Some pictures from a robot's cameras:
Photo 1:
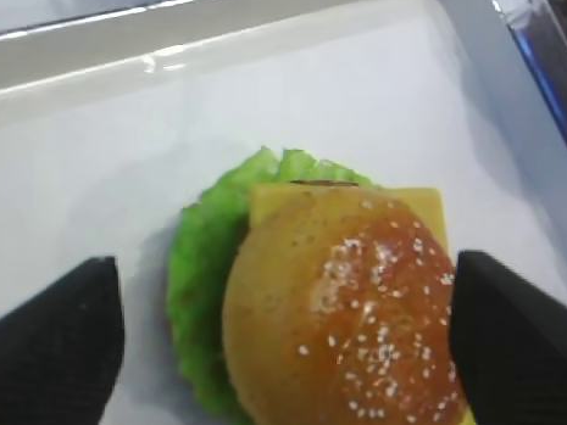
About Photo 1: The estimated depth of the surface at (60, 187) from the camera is 8.4in.
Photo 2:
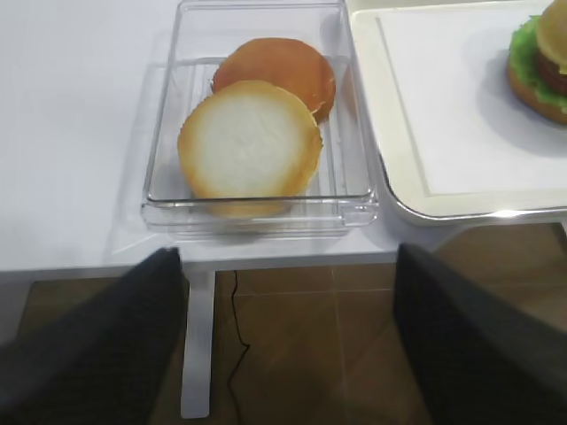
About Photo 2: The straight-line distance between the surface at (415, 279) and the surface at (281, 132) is 7.3in.
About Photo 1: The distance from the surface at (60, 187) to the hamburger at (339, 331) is 4.5in.
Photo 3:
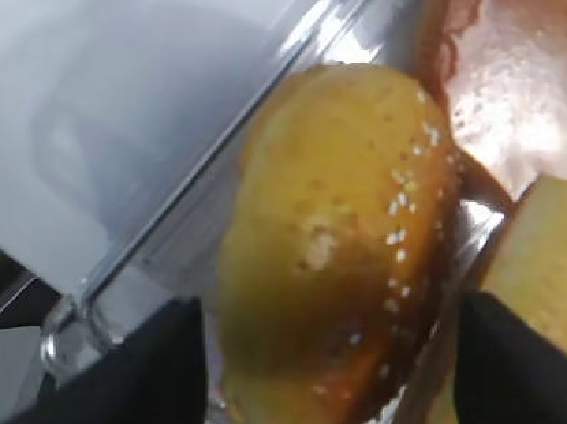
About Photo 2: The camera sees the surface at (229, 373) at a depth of 37.0in.
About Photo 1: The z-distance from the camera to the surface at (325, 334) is 6.6in.
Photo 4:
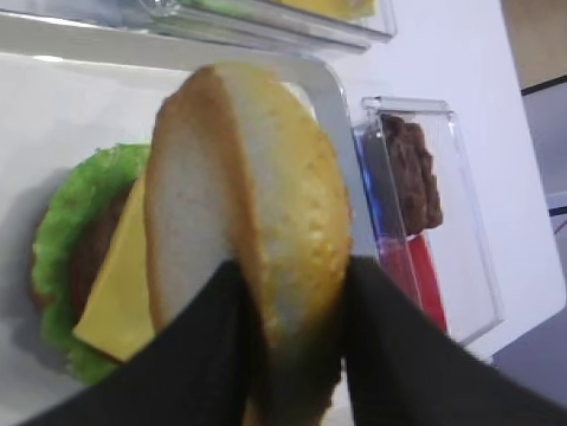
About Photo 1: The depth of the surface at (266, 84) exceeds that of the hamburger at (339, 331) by 3.9in.
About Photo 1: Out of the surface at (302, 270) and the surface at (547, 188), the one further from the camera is the surface at (547, 188).
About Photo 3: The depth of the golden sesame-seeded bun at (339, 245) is 4.6in.
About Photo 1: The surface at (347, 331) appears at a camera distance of 6.6in.
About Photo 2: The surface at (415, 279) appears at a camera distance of 4.1in.
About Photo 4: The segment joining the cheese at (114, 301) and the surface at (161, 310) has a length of 3.4in.
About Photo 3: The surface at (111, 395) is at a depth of 3.3in.
